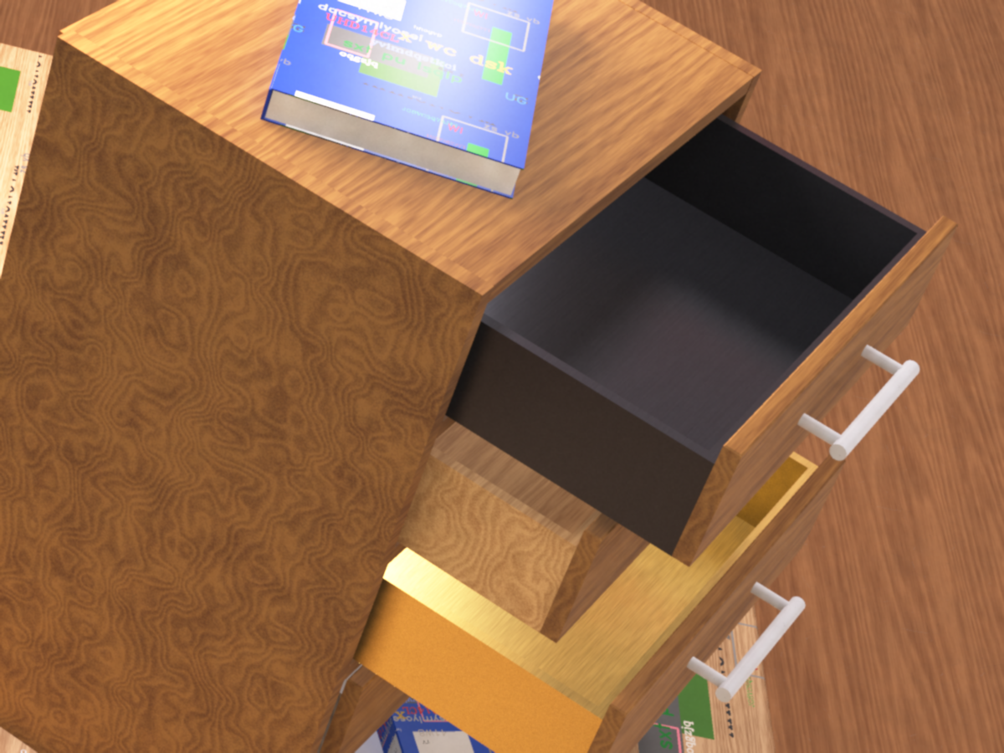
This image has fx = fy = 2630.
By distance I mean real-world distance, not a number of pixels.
Please estimate how far pixel (783, 641) lies from pixel (751, 509). A rough figure will do. Reply in plain English.
That's roughly 6 feet.
Please estimate how far pixel (526, 596) lies from pixel (783, 225). A rough figure will do. Reply in plain English.
That's roughly 1 foot.
Which one's nearer, pixel (783, 641) or pixel (751, 509)? Reply in plain English.
That would be pixel (751, 509).
distance from camera to pixel (46, 683)? A rough figure will do. Reply in plain English.
Close to 6 feet.
Pixel (783, 225) — depth? A rough figure will do. Reply in plain English.
6 feet or so.
